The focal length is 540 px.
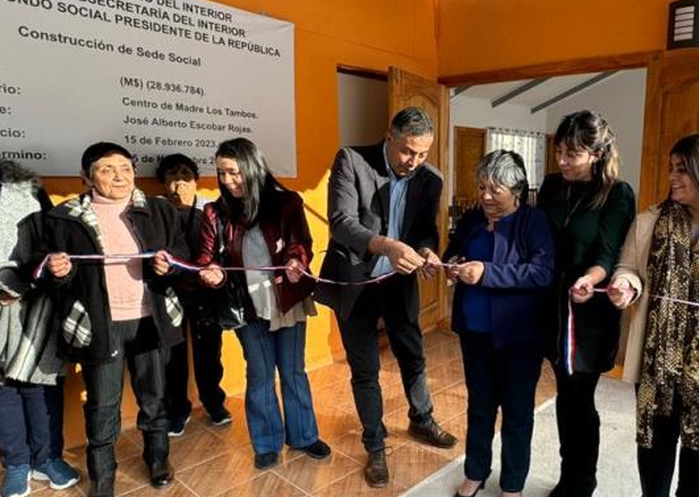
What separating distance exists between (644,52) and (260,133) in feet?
8.23

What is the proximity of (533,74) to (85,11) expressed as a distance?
9.71ft

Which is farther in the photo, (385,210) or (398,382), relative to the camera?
(398,382)

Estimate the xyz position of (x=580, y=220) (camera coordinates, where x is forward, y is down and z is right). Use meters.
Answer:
(1.88, -0.10, 0.82)

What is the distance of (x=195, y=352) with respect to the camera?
3012 mm

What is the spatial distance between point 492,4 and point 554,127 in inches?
289

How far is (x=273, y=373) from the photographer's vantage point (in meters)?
2.63

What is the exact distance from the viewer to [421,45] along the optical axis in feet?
14.5

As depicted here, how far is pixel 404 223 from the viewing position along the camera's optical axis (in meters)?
2.32

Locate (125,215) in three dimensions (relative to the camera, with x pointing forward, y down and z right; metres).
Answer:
(2.31, -0.14, -0.93)

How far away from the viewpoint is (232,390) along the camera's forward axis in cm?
348

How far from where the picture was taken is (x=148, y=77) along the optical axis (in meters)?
2.89

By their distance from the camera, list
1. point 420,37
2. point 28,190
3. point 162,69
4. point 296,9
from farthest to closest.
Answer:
point 420,37 → point 296,9 → point 162,69 → point 28,190

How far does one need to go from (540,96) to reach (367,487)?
9.39 meters

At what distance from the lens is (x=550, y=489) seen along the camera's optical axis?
2362 mm

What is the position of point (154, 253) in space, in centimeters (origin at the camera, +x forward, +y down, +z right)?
(232, 2, -81)

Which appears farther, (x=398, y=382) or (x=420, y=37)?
(x=420, y=37)

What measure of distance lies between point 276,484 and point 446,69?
11.4ft

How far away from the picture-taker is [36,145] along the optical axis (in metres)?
2.58

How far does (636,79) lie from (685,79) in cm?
721

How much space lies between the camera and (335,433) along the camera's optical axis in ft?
9.69

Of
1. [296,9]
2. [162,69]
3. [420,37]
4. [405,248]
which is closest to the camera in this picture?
[405,248]

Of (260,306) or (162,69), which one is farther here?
(162,69)
